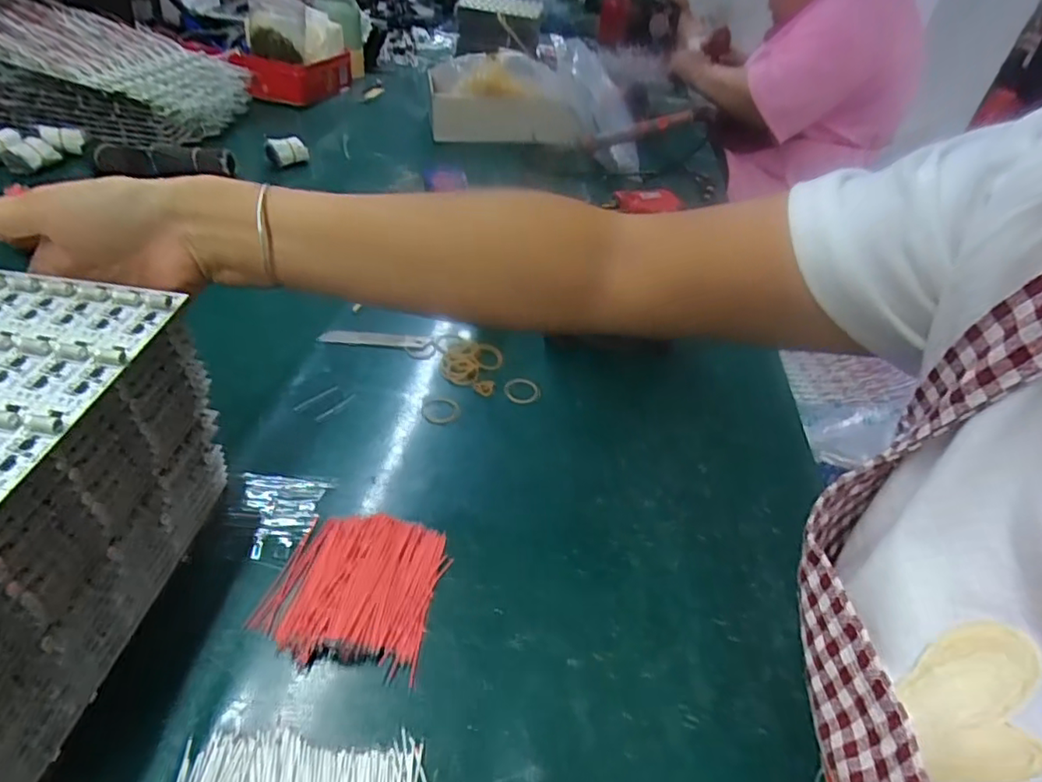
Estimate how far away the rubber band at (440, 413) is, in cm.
48.9
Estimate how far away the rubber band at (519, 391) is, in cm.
51.8
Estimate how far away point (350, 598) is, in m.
0.35
